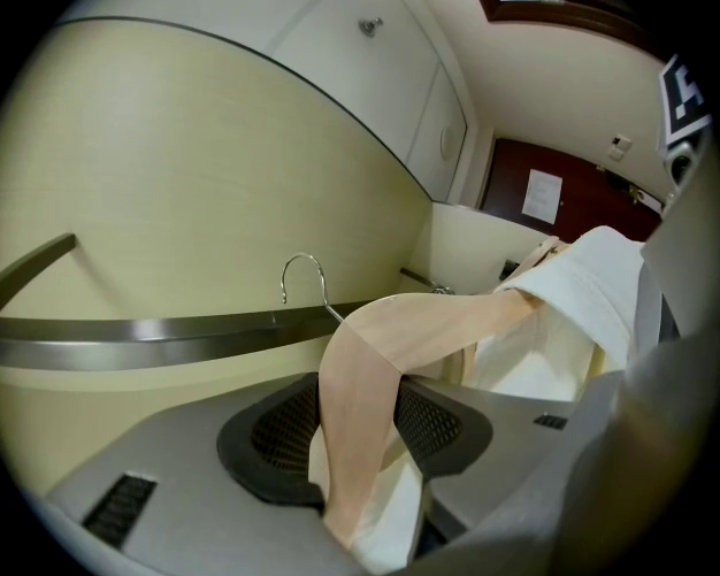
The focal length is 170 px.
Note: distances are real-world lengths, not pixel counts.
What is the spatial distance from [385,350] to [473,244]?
1.933ft

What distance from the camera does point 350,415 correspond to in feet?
0.26

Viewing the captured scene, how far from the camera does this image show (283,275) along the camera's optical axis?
288 mm

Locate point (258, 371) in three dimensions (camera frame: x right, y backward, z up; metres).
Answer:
(-0.227, -0.334, -0.190)

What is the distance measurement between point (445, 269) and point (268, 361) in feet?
1.97

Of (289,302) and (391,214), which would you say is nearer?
(289,302)

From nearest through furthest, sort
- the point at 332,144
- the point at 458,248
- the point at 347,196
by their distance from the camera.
the point at 332,144 → the point at 347,196 → the point at 458,248

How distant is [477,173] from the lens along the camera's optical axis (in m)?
0.97

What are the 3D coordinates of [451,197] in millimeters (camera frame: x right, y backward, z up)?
(650, -1067, 642)

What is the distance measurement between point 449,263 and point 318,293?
454 millimetres

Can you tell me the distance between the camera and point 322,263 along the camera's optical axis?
1.165 ft

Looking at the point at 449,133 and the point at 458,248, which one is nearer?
the point at 458,248

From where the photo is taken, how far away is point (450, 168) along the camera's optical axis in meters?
0.93

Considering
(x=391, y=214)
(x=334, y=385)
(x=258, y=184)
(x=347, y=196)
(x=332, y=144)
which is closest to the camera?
(x=334, y=385)

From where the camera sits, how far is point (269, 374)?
0.35 metres

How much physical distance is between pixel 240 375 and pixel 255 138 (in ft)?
1.41

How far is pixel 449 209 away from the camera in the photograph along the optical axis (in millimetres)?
553

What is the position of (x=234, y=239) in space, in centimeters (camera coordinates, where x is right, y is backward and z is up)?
(-18.2, -21.3, 7.0)

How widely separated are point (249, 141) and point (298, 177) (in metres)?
0.09

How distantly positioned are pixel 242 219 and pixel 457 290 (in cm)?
61.2

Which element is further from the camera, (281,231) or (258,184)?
(281,231)

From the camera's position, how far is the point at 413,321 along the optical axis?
9.4cm

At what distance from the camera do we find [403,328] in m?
0.09
